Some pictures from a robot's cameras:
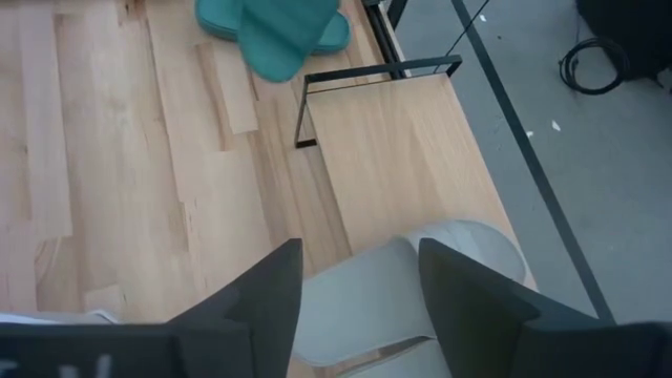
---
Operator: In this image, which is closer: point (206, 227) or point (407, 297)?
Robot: point (407, 297)
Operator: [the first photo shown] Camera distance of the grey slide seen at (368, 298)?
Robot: 31.3 centimetres
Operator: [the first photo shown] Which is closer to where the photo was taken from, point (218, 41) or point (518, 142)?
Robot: point (218, 41)
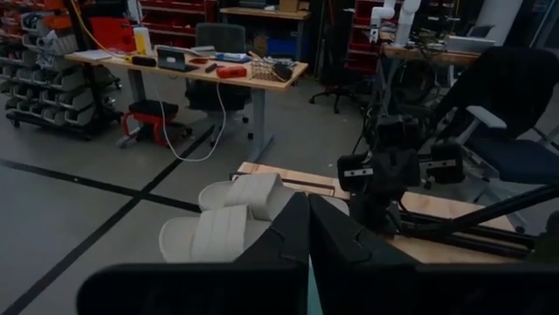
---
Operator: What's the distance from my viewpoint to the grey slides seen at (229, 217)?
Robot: 40.9 centimetres
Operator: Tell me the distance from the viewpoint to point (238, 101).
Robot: 248.8 centimetres
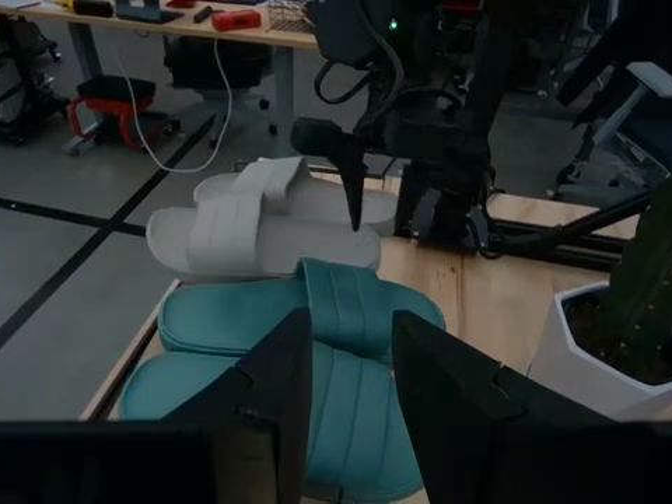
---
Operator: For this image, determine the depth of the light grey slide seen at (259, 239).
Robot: 48.0 centimetres
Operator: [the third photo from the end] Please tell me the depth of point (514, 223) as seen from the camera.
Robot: 146.1 centimetres
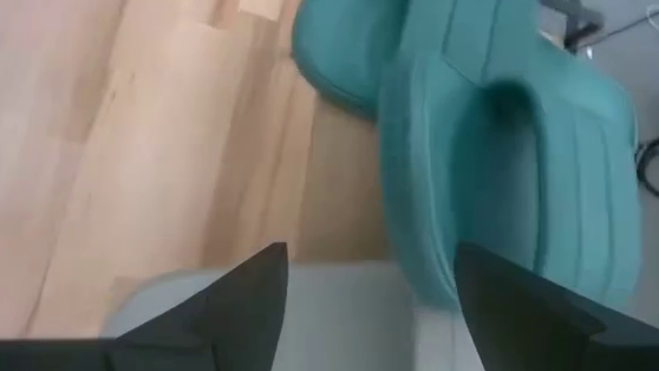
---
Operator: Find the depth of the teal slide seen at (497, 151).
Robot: 16.0 centimetres
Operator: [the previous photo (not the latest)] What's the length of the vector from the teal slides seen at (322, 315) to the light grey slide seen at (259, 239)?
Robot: 13.8 centimetres
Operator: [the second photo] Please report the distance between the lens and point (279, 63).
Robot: 205.9 centimetres
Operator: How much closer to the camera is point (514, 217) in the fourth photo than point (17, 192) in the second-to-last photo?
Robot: 207.8 centimetres
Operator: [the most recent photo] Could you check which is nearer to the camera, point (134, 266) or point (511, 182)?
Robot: point (511, 182)
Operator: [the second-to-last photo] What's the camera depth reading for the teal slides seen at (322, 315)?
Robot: 38.3 centimetres
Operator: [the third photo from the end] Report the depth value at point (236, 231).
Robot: 38.6 centimetres
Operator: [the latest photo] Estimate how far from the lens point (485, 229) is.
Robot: 15.3 centimetres
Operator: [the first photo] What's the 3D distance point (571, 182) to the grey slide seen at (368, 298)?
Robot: 166.9 centimetres
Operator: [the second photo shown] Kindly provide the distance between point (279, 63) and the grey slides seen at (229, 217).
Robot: 182.8 centimetres
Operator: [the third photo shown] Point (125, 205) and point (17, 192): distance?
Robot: 59.5 centimetres
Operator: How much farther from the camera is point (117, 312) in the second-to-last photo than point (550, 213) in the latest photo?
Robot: 153.1 centimetres
